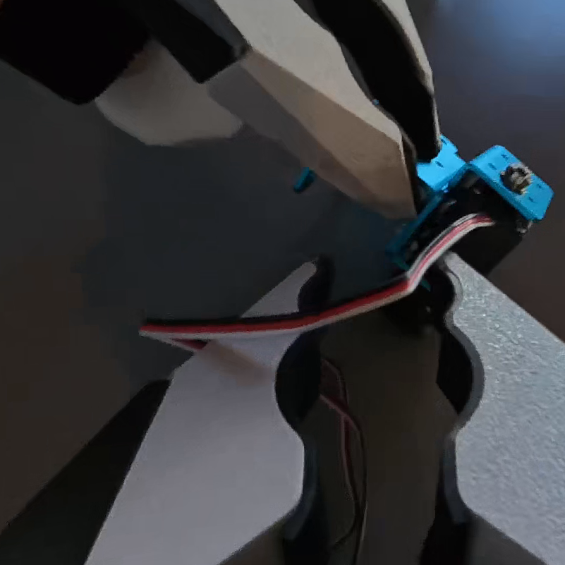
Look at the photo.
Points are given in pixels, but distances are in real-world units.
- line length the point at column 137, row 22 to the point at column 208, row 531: 9 cm
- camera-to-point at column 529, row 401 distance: 8 cm
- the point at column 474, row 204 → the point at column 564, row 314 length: 8 cm
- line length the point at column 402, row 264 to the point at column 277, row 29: 7 cm
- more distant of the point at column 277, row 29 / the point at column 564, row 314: the point at column 564, row 314
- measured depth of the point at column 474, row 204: 15 cm
